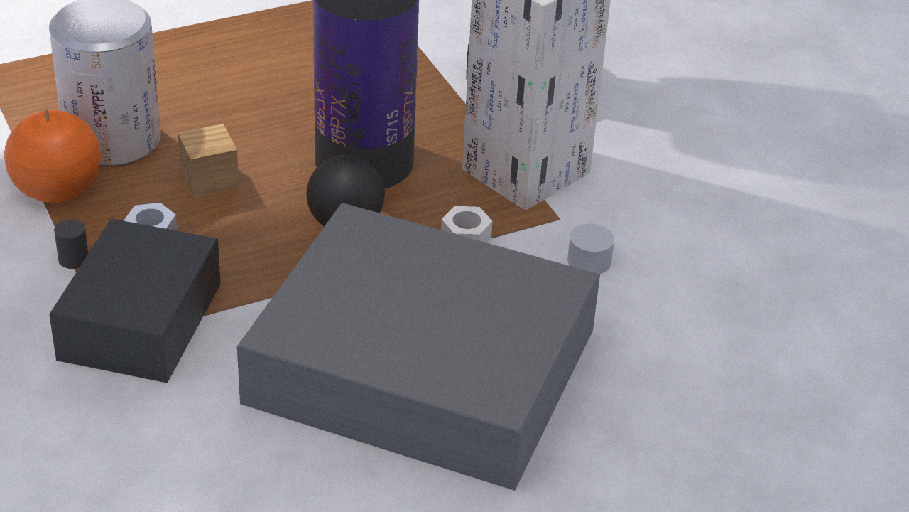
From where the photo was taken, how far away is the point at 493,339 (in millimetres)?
1063

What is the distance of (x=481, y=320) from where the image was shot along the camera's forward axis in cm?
107.6

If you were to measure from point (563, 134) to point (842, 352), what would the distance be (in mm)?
258

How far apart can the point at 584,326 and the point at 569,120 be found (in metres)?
0.187

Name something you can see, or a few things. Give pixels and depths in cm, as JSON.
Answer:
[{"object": "cap", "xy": [71, 243], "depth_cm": 116.4}, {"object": "can", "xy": [109, 75], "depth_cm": 121.5}]

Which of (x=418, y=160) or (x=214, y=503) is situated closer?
(x=214, y=503)

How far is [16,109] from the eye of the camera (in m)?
1.323

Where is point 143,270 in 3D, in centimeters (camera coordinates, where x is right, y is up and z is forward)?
(-20.7, -1.0, 111.5)

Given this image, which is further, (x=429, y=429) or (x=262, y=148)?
(x=262, y=148)

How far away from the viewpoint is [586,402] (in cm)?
109.8

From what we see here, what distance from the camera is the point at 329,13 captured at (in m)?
1.173

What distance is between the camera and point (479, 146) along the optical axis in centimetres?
125.8

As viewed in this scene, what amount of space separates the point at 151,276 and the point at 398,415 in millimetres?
203

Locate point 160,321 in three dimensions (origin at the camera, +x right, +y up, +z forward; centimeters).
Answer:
(-18.9, -4.2, 107.7)

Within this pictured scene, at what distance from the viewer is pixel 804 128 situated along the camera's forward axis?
1351 mm

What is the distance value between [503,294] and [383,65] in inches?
8.08

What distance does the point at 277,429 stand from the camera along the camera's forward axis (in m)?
1.067

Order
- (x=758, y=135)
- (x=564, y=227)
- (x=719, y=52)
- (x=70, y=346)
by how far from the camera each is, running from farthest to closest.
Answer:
(x=719, y=52) > (x=758, y=135) > (x=564, y=227) > (x=70, y=346)
